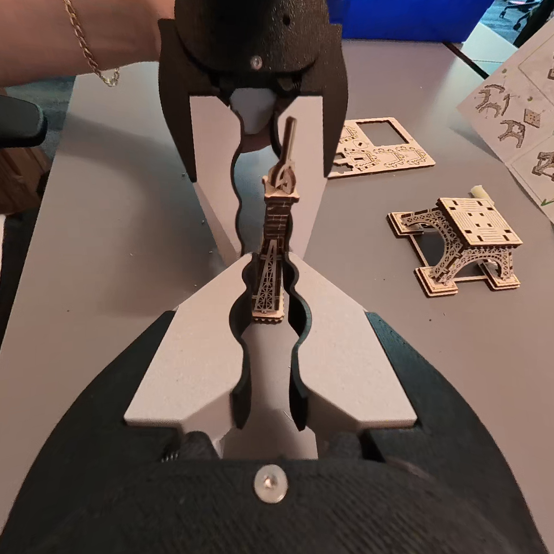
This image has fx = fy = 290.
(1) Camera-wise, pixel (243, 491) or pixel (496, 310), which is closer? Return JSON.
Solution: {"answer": "pixel (243, 491)"}
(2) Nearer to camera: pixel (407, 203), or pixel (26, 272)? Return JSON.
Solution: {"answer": "pixel (26, 272)"}
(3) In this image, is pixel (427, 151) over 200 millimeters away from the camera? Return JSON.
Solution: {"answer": true}
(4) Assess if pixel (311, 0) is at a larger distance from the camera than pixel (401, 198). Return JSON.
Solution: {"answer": false}
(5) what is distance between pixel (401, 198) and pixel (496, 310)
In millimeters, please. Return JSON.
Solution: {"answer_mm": 125}
